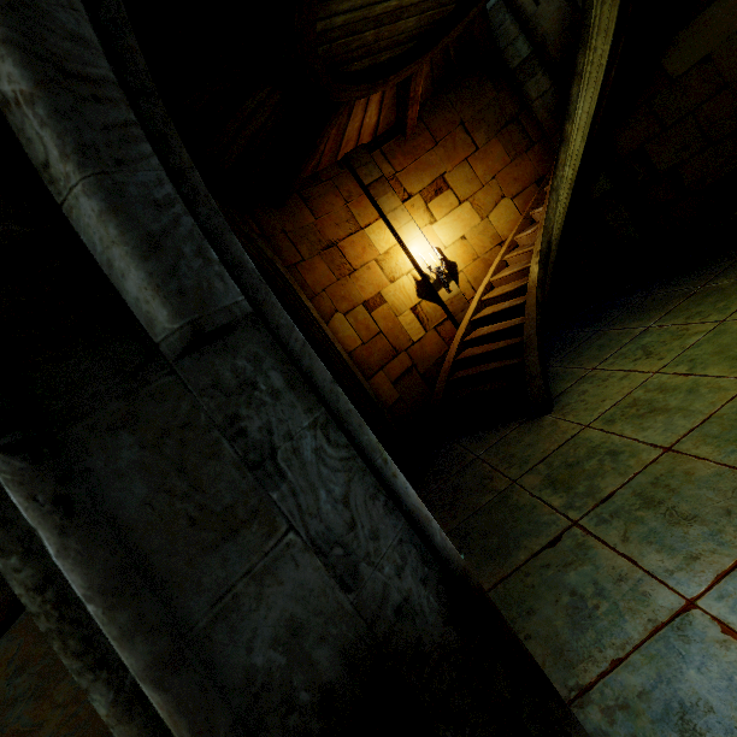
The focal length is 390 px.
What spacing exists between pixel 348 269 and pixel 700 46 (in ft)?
21.6

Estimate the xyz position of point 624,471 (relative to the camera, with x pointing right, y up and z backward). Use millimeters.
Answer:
(2439, -978, -3701)

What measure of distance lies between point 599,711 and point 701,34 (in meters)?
8.83

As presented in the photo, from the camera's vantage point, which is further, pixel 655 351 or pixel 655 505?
pixel 655 351

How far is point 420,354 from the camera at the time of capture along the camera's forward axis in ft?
26.6

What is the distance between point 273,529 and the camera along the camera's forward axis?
0.76m

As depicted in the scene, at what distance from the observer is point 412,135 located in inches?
323

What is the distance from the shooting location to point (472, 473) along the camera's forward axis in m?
5.41

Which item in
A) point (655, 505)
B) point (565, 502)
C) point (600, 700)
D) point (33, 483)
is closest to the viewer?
point (33, 483)

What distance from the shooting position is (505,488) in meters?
4.64

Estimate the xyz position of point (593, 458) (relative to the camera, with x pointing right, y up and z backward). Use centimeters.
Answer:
(240, -95, -414)

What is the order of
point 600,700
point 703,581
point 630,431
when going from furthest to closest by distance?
1. point 630,431
2. point 703,581
3. point 600,700

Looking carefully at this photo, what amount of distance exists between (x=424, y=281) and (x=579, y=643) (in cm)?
685

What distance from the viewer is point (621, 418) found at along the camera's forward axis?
4422 mm

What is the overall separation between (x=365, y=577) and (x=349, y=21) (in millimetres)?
5504

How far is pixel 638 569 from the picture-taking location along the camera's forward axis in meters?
2.80

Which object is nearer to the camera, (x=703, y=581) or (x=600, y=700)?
(x=600, y=700)

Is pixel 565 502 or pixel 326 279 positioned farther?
pixel 326 279

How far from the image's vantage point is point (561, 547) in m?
3.38

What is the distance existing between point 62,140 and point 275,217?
7070mm

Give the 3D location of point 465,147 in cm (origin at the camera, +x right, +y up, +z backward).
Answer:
(205, 470, -812)

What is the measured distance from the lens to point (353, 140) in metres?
7.63

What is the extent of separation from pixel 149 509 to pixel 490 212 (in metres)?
9.04
